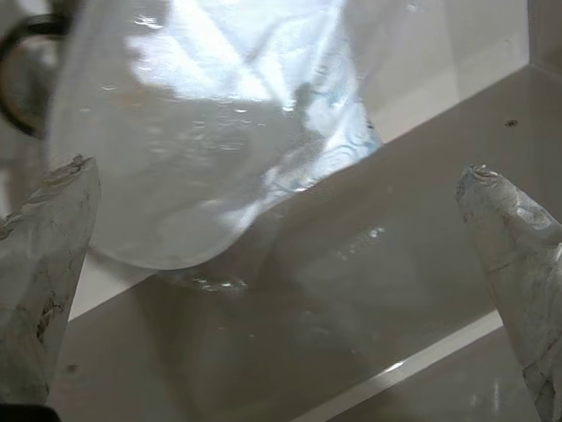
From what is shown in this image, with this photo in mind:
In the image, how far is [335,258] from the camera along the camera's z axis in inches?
11.55

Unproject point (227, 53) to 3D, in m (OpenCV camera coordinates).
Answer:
(-0.022, -0.064, 0.191)

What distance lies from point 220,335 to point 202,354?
1.5cm

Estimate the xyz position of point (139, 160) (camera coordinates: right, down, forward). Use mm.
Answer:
(-66, -24, 215)

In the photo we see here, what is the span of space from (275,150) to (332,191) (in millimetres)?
107

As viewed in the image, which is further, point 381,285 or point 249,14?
point 381,285

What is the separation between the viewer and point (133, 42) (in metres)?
0.18

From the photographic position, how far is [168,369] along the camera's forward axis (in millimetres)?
284

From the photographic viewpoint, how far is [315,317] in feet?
0.89

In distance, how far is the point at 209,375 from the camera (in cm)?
27.2

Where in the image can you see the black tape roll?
(15, 81)

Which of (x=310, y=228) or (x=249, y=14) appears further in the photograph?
(x=310, y=228)

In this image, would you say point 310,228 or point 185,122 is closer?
point 185,122

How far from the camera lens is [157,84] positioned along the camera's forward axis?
195mm

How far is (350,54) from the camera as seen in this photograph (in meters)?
0.26

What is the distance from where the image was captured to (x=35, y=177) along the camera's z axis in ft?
0.87

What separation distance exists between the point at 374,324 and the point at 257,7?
0.17 metres

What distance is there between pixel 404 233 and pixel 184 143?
14.6cm
